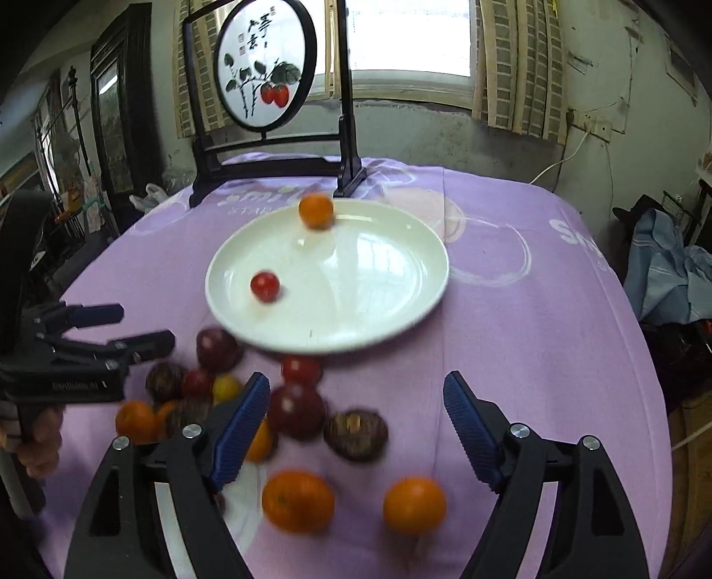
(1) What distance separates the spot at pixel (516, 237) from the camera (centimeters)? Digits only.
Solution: 33.0
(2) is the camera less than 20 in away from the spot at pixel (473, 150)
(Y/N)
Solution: N
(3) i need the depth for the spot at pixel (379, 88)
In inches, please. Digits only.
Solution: 31.7
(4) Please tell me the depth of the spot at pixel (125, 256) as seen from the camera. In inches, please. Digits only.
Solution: 14.3
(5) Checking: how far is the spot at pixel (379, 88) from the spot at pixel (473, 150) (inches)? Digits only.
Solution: 17.0
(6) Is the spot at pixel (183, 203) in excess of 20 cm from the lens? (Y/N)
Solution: Y
